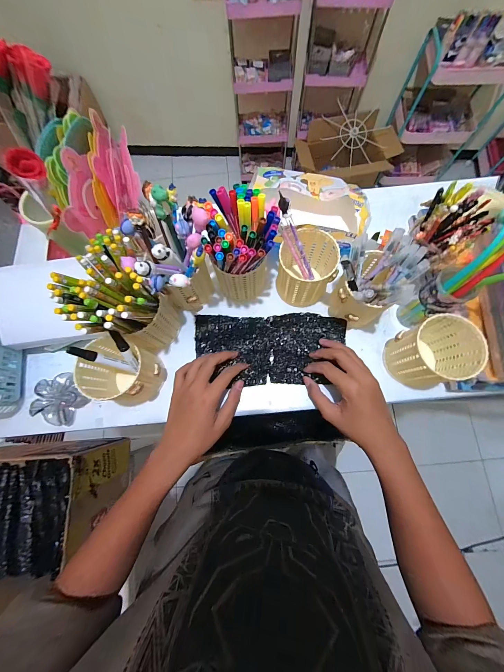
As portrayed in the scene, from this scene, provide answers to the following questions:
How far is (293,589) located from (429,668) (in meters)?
0.129

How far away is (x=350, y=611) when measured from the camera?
0.276 meters

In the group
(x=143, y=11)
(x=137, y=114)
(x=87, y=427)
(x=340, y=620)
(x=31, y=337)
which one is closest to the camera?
(x=340, y=620)

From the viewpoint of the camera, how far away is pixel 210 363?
0.388 meters

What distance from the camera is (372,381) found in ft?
1.224

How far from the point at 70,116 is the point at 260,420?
720 millimetres

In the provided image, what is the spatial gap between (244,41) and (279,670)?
188.3 centimetres

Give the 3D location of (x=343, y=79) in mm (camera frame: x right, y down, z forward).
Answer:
(440, -1229, 1262)

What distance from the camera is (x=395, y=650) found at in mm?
243

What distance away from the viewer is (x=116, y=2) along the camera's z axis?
48.98 inches

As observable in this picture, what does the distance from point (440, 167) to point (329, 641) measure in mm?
2164

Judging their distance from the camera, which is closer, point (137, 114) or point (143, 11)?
point (143, 11)

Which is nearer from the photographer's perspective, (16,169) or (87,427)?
(16,169)

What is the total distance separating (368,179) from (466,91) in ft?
2.109

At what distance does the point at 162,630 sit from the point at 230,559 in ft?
0.331

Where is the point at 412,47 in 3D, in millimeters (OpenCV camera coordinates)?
(740, -1328, 1214)

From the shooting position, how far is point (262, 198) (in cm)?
32.6

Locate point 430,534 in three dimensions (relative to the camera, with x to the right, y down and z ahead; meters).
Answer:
(0.227, 0.252, 0.336)

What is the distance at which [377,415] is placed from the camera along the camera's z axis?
0.352 m

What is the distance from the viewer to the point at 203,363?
1.283 feet

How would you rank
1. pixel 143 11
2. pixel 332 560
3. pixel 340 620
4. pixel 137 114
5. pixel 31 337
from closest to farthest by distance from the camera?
pixel 340 620 → pixel 332 560 → pixel 31 337 → pixel 143 11 → pixel 137 114

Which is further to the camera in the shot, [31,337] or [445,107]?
[445,107]

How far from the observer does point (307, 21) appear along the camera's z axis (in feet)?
3.804
